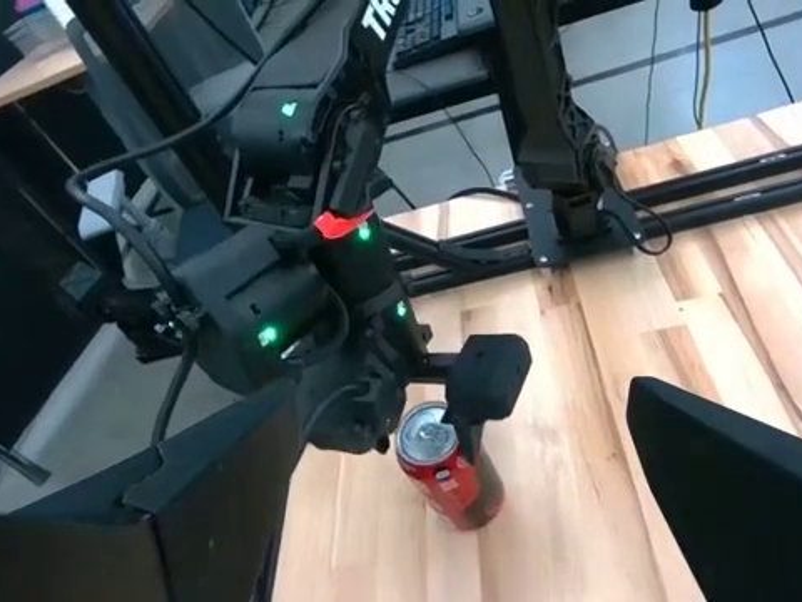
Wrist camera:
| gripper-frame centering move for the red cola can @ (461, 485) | right by 2.3 cm; down by 22.0 cm |
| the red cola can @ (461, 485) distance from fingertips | 32.9 cm |
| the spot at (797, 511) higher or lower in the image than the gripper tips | lower |
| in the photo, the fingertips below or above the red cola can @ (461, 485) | above |
